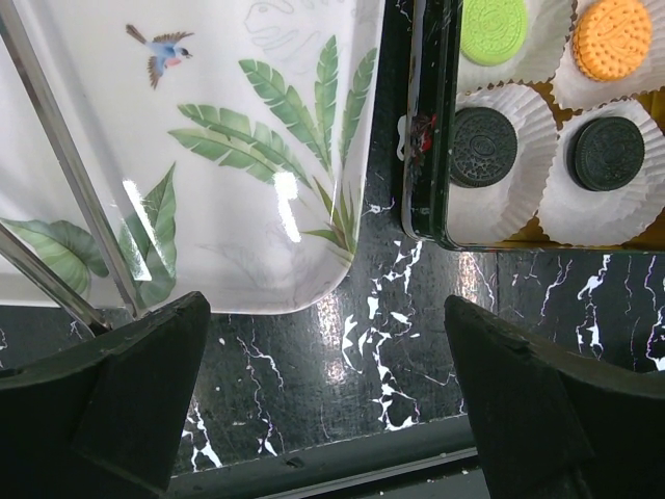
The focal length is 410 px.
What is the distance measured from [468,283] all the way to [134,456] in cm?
21.9

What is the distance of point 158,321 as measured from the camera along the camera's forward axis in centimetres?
11.0

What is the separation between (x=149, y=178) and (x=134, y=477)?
15.7 centimetres

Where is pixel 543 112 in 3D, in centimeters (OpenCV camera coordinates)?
(12.2, -8.1, 23.3)

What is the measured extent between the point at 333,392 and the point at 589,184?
0.687 feet

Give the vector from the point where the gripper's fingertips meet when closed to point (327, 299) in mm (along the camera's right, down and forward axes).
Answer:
(-2, 9, 97)

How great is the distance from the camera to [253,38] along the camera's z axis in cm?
21.1

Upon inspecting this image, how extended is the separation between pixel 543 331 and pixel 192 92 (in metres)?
0.269

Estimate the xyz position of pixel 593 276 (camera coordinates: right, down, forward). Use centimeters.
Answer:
(18.3, 1.6, 28.2)

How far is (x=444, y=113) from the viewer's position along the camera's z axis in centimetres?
19.3

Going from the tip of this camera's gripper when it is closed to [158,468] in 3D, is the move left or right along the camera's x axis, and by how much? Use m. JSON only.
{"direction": "left", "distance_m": 0.044}

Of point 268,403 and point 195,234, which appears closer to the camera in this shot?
point 195,234

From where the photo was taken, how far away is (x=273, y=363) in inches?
9.69

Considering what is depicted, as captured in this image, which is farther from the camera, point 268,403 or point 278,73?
point 268,403

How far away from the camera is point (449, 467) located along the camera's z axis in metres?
0.286

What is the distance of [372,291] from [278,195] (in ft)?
0.268

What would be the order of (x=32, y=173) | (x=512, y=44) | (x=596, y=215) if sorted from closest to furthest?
(x=32, y=173) < (x=512, y=44) < (x=596, y=215)

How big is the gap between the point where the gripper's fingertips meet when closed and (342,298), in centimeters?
10.0

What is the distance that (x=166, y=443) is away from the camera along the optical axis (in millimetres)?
111

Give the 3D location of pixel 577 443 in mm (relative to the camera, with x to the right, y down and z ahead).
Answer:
(44, 34, 72)

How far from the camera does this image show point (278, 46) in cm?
21.5

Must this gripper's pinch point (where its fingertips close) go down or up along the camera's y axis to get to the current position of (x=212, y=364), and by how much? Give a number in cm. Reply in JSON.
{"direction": "down", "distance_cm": 4.6}

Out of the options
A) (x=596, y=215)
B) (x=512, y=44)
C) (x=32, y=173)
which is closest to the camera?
(x=32, y=173)

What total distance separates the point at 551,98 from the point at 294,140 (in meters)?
0.153

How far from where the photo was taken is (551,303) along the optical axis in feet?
0.914

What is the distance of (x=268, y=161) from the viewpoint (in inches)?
8.76

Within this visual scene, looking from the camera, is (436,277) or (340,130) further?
(436,277)
